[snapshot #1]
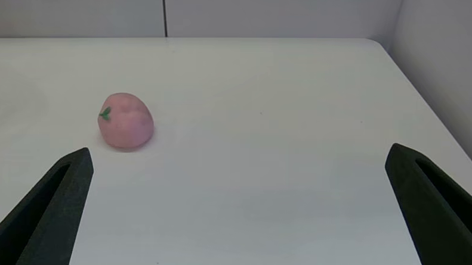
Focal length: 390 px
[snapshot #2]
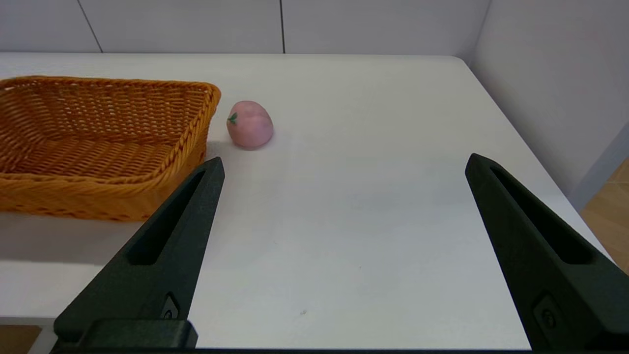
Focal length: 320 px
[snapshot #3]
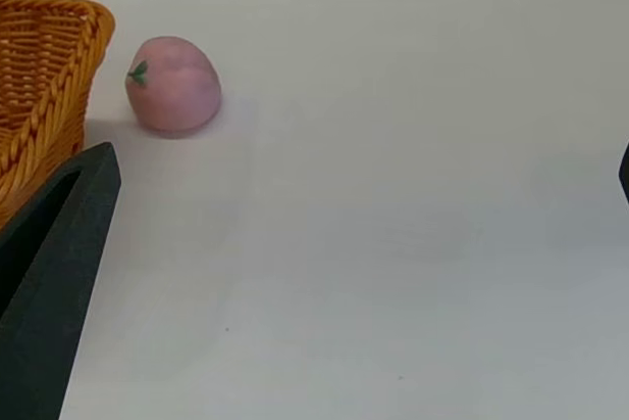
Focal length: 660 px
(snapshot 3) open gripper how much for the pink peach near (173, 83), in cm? From the image, the width of the pink peach near (173, 83) is estimated at 5.7 cm.
